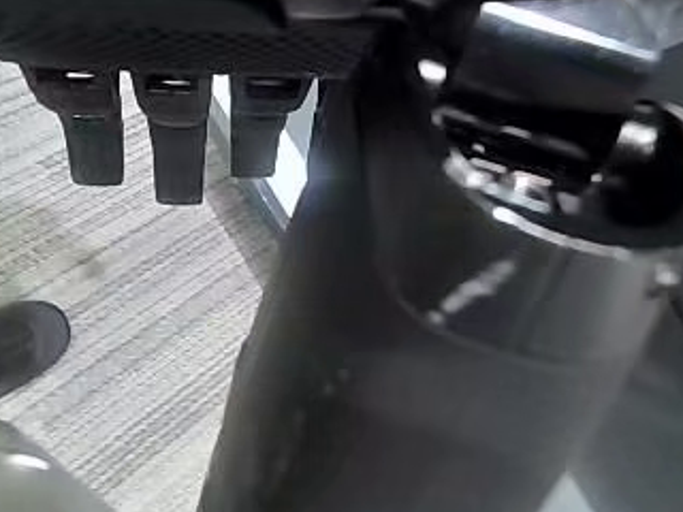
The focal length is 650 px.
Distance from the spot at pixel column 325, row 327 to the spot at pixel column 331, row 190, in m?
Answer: 0.015 m
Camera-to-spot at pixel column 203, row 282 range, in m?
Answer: 0.573 m
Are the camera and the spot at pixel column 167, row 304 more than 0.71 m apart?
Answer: No
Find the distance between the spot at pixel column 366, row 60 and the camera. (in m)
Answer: 0.067 m
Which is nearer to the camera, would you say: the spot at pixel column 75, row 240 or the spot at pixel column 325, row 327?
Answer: The spot at pixel column 325, row 327
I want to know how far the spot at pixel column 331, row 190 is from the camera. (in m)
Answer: 0.069 m
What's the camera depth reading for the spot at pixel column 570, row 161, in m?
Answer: 0.063 m
